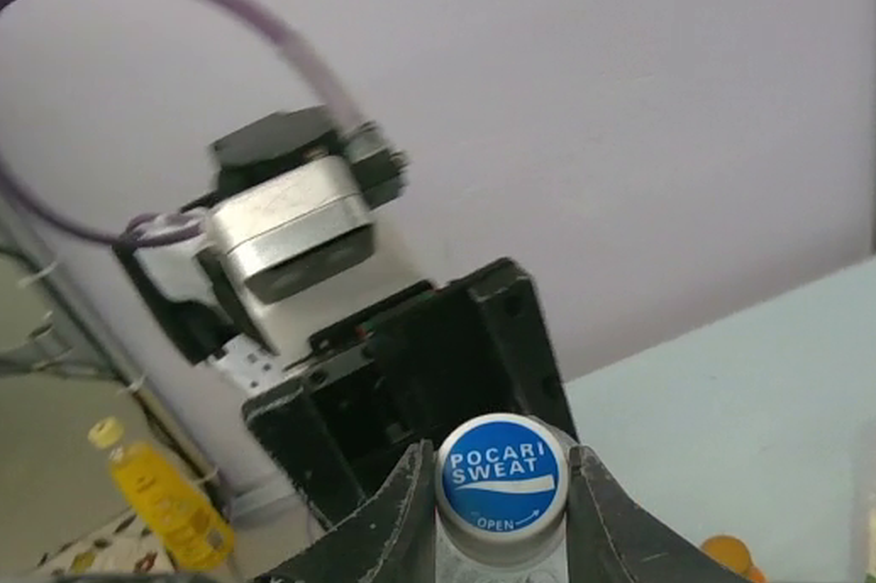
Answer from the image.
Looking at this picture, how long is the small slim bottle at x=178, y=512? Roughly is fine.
It's 224mm long.
